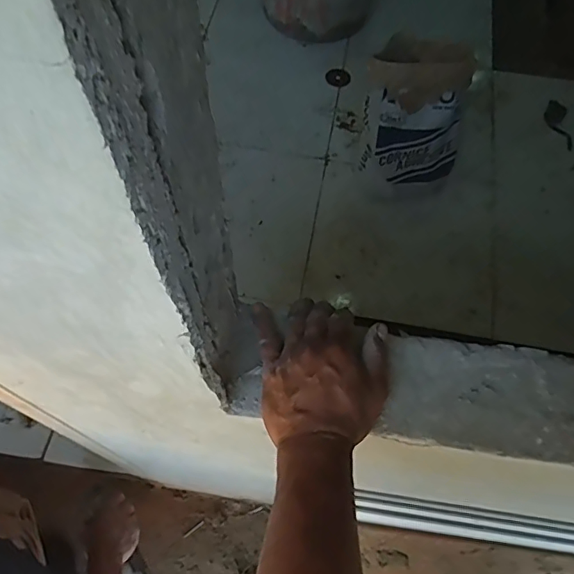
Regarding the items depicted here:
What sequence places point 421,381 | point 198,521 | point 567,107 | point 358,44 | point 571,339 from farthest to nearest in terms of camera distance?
point 358,44 → point 567,107 → point 571,339 → point 198,521 → point 421,381

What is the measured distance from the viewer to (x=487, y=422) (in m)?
0.44

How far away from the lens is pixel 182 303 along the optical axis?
0.853 feet

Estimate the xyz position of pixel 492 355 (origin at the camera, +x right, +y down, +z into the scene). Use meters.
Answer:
(0.188, 0.063, 0.467)

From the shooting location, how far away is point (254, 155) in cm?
174.1

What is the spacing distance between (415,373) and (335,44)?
1809 mm

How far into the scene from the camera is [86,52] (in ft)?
0.42

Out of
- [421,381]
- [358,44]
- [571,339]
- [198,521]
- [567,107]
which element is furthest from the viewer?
[358,44]

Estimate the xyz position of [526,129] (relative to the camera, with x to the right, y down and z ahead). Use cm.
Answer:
(80.0, -52.8, 171.3)

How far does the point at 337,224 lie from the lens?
148.2 centimetres

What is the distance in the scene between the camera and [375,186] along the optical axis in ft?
4.87

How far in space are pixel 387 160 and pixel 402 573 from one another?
1005 mm

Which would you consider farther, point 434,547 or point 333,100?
point 333,100

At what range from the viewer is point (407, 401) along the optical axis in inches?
17.41

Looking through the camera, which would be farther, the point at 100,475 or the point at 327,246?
the point at 327,246

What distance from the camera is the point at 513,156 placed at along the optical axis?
163.7cm

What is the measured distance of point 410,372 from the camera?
1.503 ft

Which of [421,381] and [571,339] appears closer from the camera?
[421,381]

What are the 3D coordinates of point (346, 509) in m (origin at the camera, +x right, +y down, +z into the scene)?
(0.041, 0.154, 0.354)

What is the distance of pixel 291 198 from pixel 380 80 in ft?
1.49

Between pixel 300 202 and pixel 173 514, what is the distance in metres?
0.92

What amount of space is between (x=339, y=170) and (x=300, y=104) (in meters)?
0.30

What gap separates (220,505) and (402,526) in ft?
1.85
